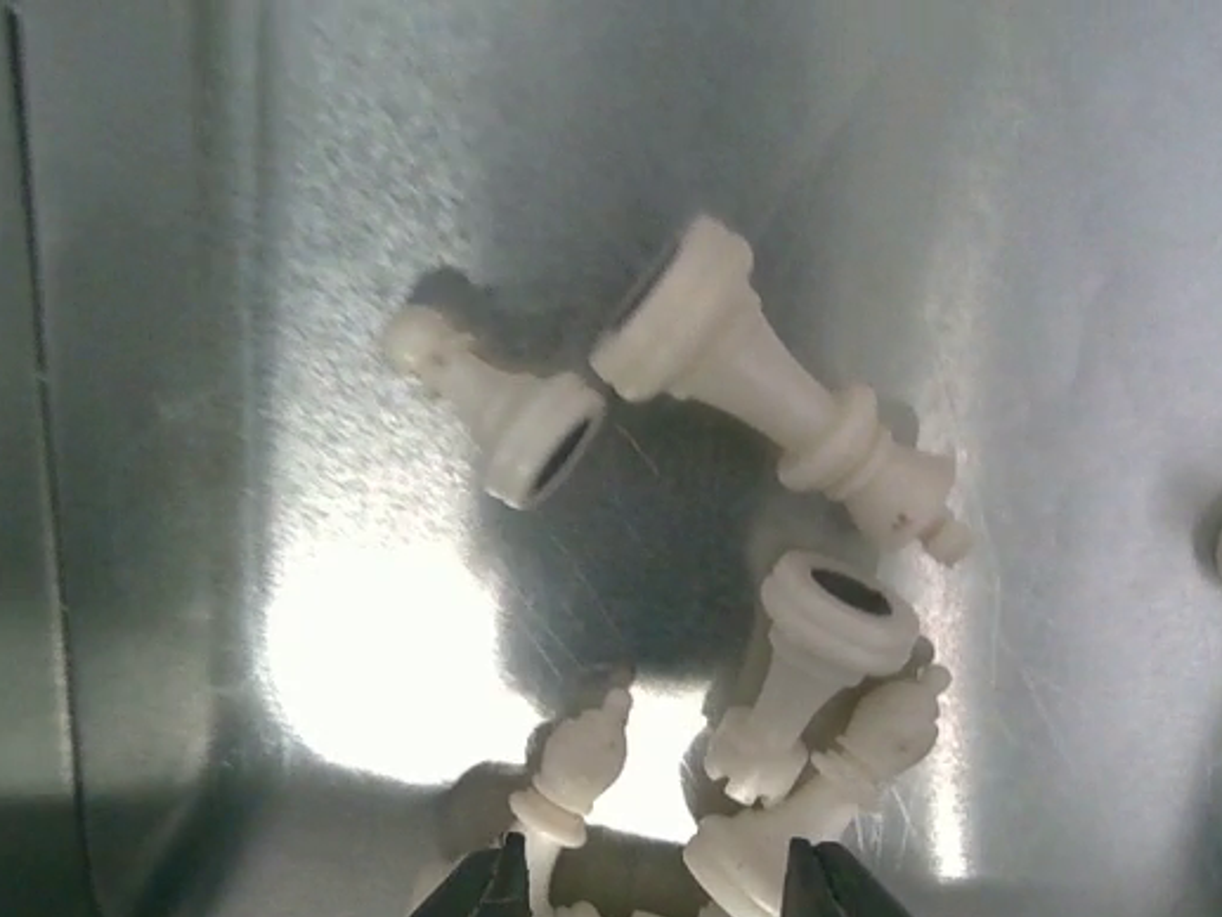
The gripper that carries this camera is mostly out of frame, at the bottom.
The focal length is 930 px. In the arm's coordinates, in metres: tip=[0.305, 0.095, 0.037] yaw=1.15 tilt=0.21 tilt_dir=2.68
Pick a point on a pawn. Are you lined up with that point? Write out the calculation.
Pawn: pixel (533, 426)
Spot straight below the gripper: (655, 796)
Offset right in the image: about -0.013 m
Offset up in the image: about 0.046 m
Image right, in the arm's axes = (cos(yaw), sin(yaw)) = (cos(1.15), sin(1.15)) = (0.408, 0.913)
Image up, in the arm's axes = (-sin(yaw), cos(yaw)) = (-0.913, 0.408)
Move = offset right * image right + offset up * image up = -0.013 * (0.408, 0.913) + 0.046 * (-0.913, 0.408) = (-0.047, 0.007) m
Goal = tip + move = (0.305, 0.095) + (-0.047, 0.007) = (0.258, 0.102) m
Distance to move = sqrt((-0.047)^2 + 0.007^2) = 0.048 m
Lined up (within 0.02 m)? 0.048 >= 0.02, so no
